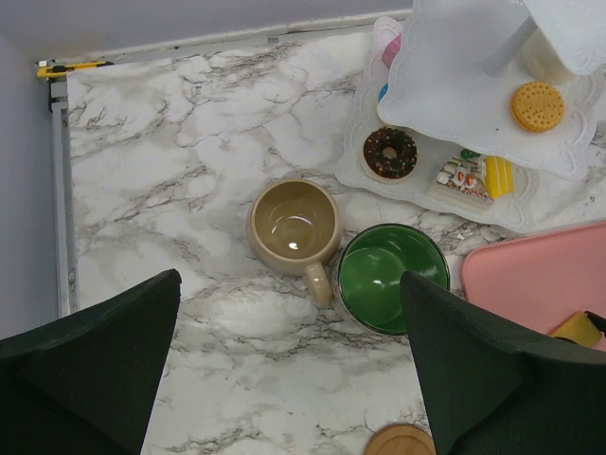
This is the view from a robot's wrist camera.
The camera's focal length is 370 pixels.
If this photo were cropped to just its right half, would most of the orange cookie survive the crop?
[A] no
[B] yes
[B]
To centre the orange cookie in the next shot, should the wrist yaw right or left?
[A] right
[B] left
[A]
